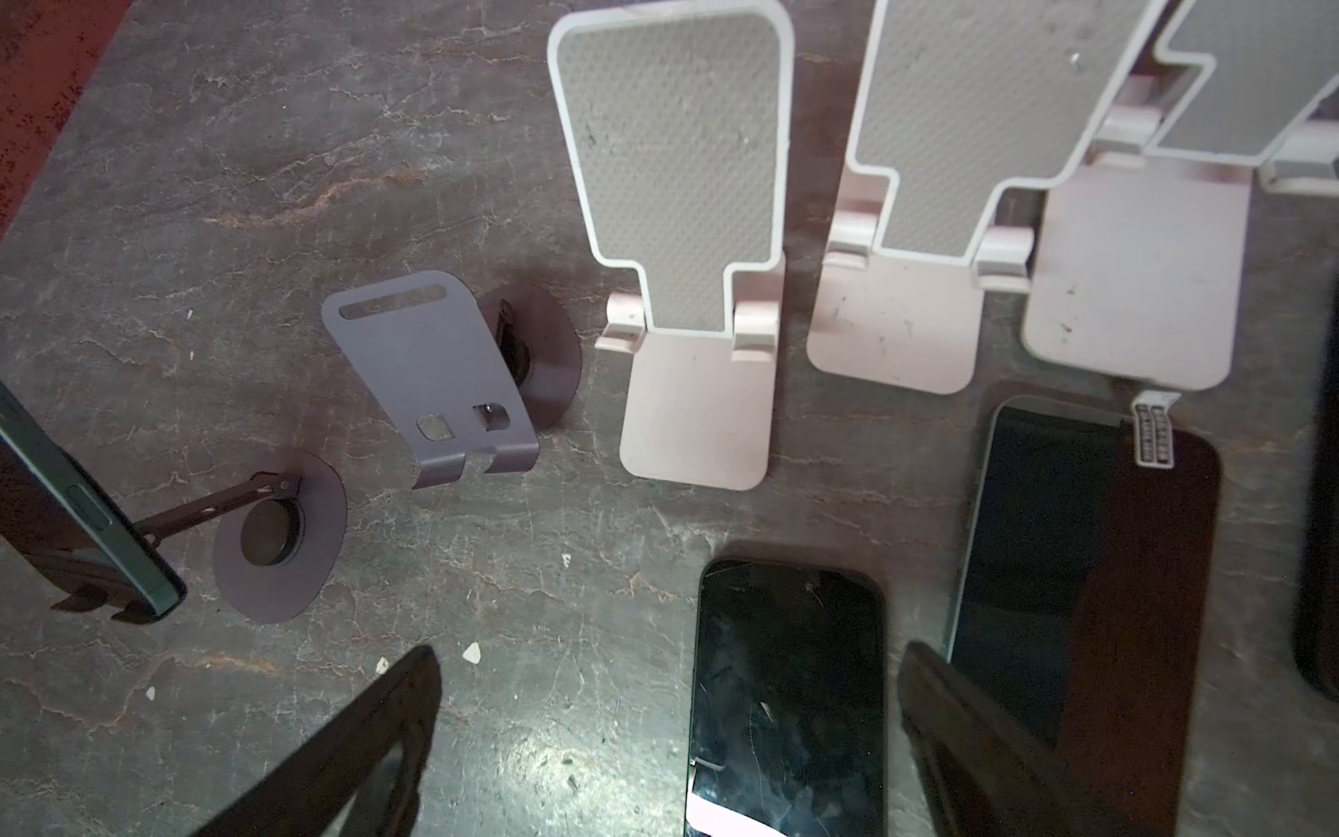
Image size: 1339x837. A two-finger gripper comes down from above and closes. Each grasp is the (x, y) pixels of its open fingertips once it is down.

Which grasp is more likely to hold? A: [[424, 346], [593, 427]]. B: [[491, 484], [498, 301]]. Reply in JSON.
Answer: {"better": "B", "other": "finger_hits_object"}

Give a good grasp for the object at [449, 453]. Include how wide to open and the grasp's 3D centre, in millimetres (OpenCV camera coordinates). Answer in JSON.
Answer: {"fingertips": [[411, 458], [455, 254]], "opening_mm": 80, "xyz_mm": [-91, -20, 188]}

